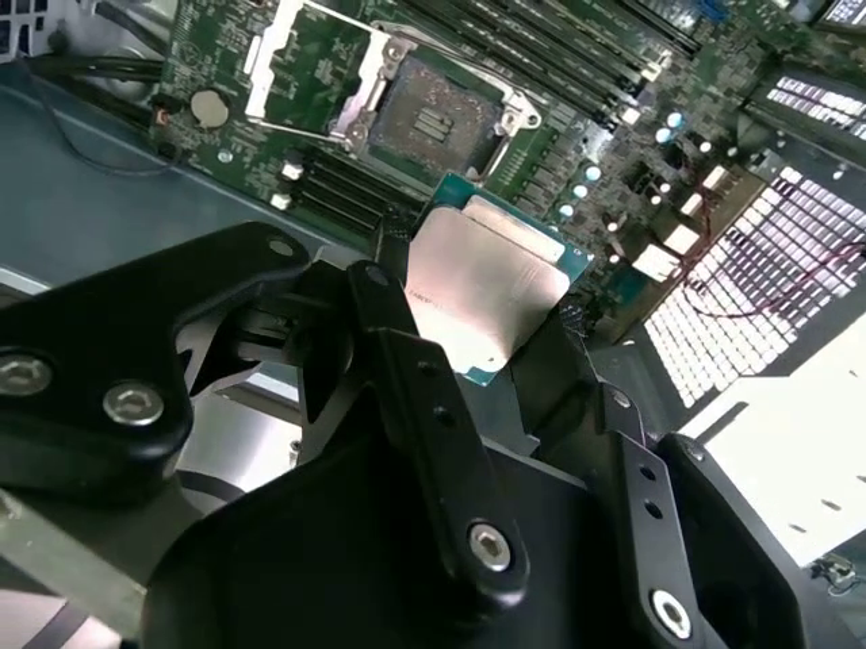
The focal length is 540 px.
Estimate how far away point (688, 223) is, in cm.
30.1
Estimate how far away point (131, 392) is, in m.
0.07
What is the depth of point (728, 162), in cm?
29.7
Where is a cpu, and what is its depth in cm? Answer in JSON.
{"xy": [485, 277], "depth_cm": 14.1}
